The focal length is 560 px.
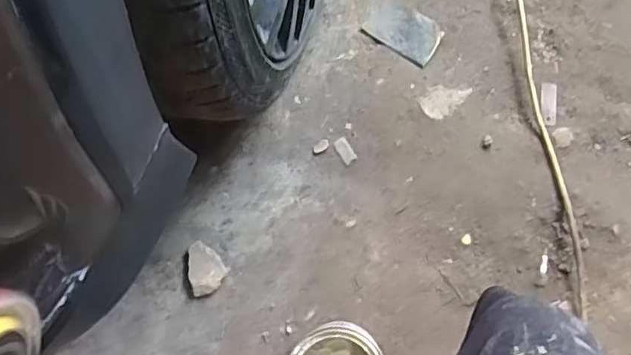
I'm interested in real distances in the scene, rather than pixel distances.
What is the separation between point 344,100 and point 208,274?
12.01 inches

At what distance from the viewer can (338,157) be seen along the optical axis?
789mm

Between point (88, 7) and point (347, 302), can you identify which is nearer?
point (88, 7)

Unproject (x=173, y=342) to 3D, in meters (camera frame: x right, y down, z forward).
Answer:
(-0.181, 0.212, 0.729)

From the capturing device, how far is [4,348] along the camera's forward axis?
300 mm

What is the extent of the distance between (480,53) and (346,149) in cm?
24.8

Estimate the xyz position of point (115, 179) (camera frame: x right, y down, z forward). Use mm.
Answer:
(-138, 1, 398)

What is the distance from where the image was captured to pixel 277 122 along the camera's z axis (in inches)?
31.55

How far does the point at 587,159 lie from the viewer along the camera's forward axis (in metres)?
0.78

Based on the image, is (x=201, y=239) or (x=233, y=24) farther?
(x=201, y=239)

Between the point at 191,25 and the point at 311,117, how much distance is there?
1.333ft

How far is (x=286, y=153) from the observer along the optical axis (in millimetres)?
795

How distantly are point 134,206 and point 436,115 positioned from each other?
482 mm

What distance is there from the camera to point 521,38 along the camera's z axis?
0.82 metres

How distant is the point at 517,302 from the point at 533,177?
31.6 centimetres

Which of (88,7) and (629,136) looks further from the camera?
(629,136)

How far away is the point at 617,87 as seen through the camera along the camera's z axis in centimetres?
81.4

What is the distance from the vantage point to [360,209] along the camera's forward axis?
0.77 meters

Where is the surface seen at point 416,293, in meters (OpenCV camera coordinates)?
(0.134, 0.153, 0.739)

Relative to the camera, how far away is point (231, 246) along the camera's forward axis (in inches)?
29.92

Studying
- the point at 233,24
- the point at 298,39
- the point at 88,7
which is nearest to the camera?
the point at 88,7

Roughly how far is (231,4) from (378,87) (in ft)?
1.36

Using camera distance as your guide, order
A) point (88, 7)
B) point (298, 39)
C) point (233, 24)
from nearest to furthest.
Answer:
point (88, 7), point (233, 24), point (298, 39)
